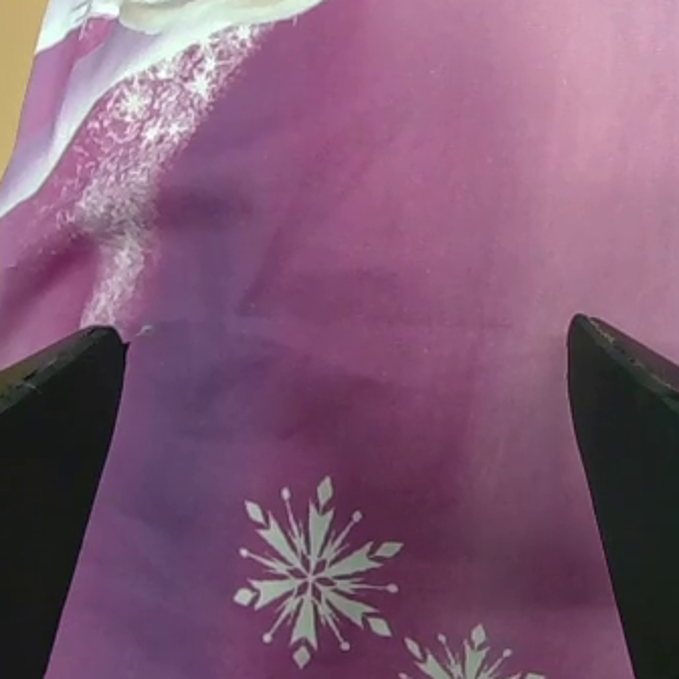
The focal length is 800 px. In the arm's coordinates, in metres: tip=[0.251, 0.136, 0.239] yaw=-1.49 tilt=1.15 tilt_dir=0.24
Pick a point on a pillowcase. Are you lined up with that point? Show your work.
Pillowcase: at (526, 312)
Going straight down, the gripper lands at: (386, 355)
Gap right in the image ~ 0.031 m
Gap up in the image ~ 0.008 m
Image right, in the arm's axes = (cos(yaw), sin(yaw)) = (cos(-1.49), sin(-1.49)) = (0.081, -0.997)
Image up, in the arm's axes = (-sin(yaw), cos(yaw)) = (0.997, 0.081)
Move = gap right * image right + gap up * image up = 0.031 * (0.081, -0.997) + 0.008 * (0.997, 0.081) = (0.010, -0.030) m
Target = tip + move = (0.251, 0.136) + (0.010, -0.030) = (0.261, 0.106) m
Length of the move = sqrt(0.010**2 + (-0.030)**2) = 0.032 m
Lined up (within 0.02 m)? 0.032 >= 0.02, so no
